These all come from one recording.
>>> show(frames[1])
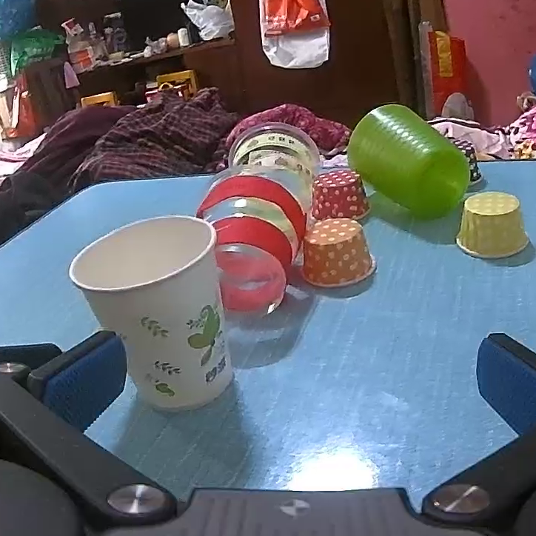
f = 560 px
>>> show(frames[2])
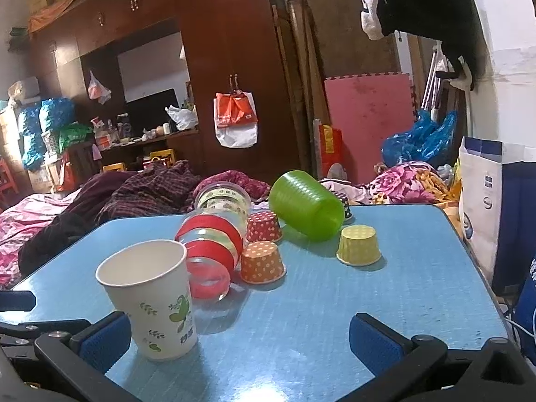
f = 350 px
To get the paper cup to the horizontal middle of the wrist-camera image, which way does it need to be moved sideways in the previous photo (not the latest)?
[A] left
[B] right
B

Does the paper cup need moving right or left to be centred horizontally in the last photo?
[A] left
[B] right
B

